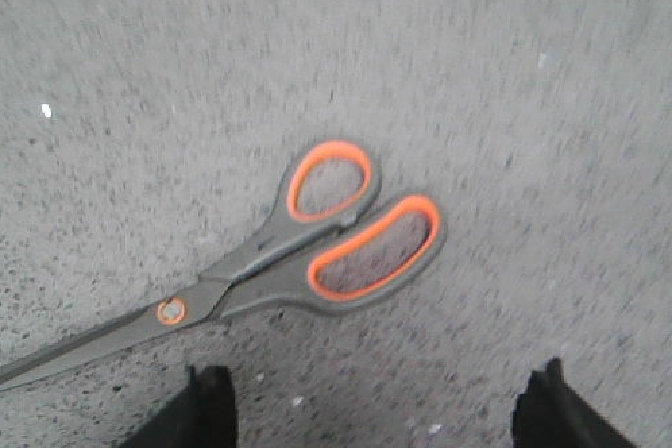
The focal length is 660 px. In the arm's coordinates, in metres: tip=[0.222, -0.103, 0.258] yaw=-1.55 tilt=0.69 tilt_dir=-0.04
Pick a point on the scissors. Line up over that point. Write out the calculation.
Scissors: at (275, 270)
Spot straight below the gripper: (346, 436)
Error right in the image ≈ -0.033 m
Error up in the image ≈ 0.064 m
Image right, in the arm's axes = (cos(yaw), sin(yaw)) = (cos(-1.55), sin(-1.55)) = (0.021, -1.000)
Image up, in the arm's axes = (-sin(yaw), cos(yaw)) = (1.000, 0.021)
Move = error right × image right + error up × image up = -0.033 × (0.021, -1.000) + 0.064 × (1.000, 0.021) = (0.063, 0.034) m
New position = tip + move = (0.222, -0.103) + (0.063, 0.034) = (0.285, -0.069) m
Length of the move = √(0.063² + 0.034²) = 0.072 m
Lined up before the move (within 0.02 m)? 0.072 ≥ 0.02, so no
